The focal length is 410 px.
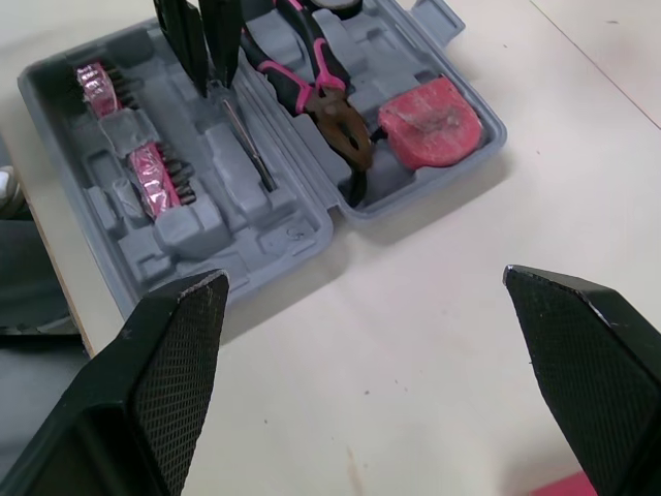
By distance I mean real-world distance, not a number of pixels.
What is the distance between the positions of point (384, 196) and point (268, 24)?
0.506 feet

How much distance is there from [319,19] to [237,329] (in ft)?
0.724

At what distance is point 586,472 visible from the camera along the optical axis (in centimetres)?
7.2

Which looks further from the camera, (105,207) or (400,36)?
(400,36)

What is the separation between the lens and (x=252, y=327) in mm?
221

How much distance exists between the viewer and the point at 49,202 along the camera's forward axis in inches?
9.49

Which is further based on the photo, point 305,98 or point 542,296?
point 305,98

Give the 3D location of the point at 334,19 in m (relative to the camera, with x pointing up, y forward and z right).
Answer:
(0.164, 0.286, 0.001)

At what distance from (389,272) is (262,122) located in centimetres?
12.0

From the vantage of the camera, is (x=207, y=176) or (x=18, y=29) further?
(x=18, y=29)

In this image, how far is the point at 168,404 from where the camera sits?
6.6 cm

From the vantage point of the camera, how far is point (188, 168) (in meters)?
0.244

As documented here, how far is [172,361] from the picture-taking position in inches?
2.69

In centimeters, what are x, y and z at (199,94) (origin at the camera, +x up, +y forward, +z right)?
(10.1, 26.3, -8.7)

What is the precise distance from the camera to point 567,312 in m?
0.077

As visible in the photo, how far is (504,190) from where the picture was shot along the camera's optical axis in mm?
255

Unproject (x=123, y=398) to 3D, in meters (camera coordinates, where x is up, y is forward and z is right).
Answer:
(-0.021, 0.055, -0.029)

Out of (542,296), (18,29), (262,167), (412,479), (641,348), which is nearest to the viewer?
(641,348)

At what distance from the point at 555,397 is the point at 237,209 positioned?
19.0 centimetres

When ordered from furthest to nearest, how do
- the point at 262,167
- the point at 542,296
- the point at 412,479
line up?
the point at 262,167 → the point at 412,479 → the point at 542,296

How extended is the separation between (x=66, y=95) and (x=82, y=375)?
0.897 ft

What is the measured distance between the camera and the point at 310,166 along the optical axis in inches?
9.48

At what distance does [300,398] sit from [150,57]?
244mm
